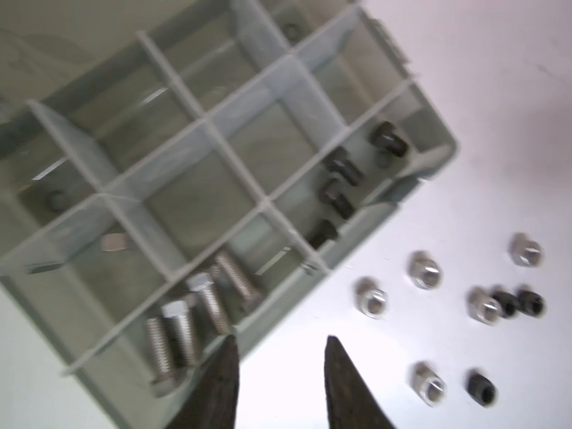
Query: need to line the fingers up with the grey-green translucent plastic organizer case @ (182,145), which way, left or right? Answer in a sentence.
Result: Relative to the end effector, the grey-green translucent plastic organizer case @ (182,145) falls on the left.
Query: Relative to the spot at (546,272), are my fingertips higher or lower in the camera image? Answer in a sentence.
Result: In the camera image, the fingertips appear lower than the spot at (546,272).
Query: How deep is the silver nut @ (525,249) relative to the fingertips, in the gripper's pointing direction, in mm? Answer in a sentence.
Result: The approach-axis offset between the TCP and the silver nut @ (525,249) is 132 mm.
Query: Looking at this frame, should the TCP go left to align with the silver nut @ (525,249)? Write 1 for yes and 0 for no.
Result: 0
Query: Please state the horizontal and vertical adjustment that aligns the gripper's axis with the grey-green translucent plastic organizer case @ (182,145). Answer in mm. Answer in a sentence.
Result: To line the gripper up with the grey-green translucent plastic organizer case @ (182,145) in its own frame, it should move 65 mm left and 55 mm up.
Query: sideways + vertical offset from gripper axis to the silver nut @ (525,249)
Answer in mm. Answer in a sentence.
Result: Aligning the claw with the silver nut @ (525,249) in the end effector's frame takes 239 mm right and 48 mm down.
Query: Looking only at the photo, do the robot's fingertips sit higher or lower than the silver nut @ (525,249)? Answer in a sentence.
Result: In the photo, the robot's fingertips appear lower than the silver nut @ (525,249).
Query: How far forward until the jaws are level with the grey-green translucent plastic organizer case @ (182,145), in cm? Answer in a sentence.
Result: Counting only the direction the gripper points, the grey-green translucent plastic organizer case @ (182,145) is ahead of the jaw tips by 9.6 cm.
